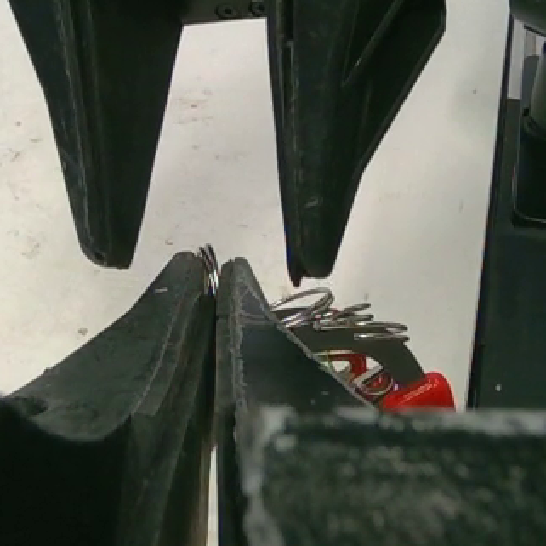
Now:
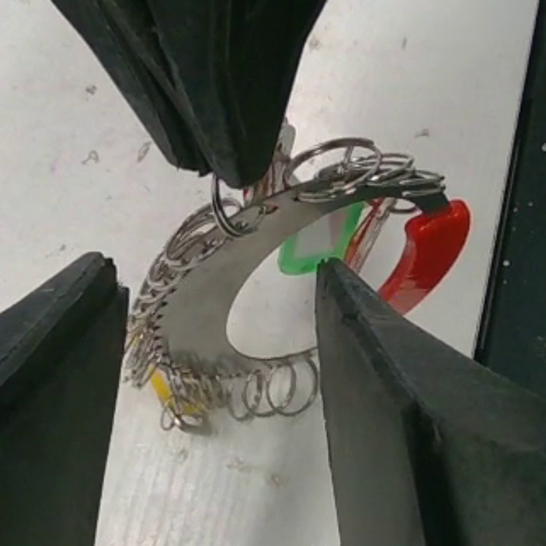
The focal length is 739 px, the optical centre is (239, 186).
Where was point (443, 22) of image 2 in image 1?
[399, 281]
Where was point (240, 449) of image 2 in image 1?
out of view
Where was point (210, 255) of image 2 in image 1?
moved
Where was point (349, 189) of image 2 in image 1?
moved
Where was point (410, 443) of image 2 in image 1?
on the gripper
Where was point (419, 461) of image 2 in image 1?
on the gripper
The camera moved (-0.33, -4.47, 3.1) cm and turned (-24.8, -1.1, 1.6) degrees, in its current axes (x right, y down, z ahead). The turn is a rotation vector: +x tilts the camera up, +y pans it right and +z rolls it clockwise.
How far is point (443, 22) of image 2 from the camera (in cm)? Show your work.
Same point in image 1: (399, 281)
Lens distortion: small
Without the rotation = (399, 281) rotated by (24.8, 1.1, -1.6) degrees = (419, -52)
Parallax in y = -52 - 22 = -74 px
Pixels from centre = -52 - 186 = -238 px
Depth = (focal length * move down - pixels from centre * move ahead) / parallax = (739 * (-4.47) - (-238) * 3.1) / (-74) = (-3303.33 - (-737.8)) / (-74) = -2565.53 / (-74) = 34.7 cm
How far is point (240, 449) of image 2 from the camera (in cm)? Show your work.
Same point in image 1: out of view, so can't triangulate
Depth by eye: about 27.3 cm
